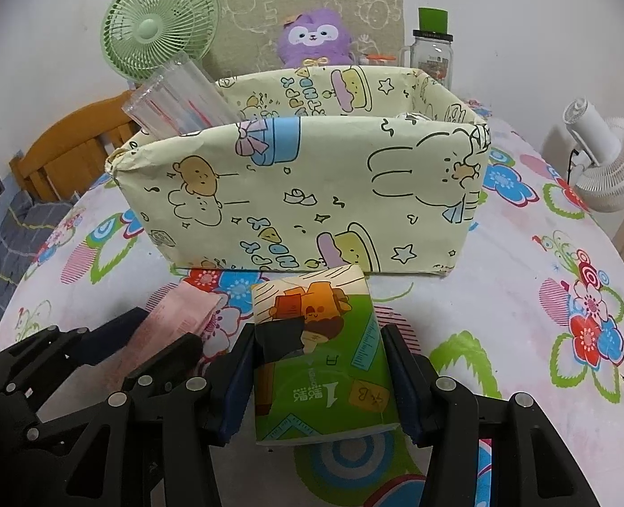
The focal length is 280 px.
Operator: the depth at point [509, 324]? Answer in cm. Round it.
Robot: 13cm
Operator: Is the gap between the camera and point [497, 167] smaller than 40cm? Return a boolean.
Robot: true
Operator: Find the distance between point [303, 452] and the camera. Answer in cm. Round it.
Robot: 10cm
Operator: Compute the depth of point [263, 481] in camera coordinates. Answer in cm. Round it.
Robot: 9cm
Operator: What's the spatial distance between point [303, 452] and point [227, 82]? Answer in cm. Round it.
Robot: 28cm
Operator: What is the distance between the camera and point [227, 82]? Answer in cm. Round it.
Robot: 21cm
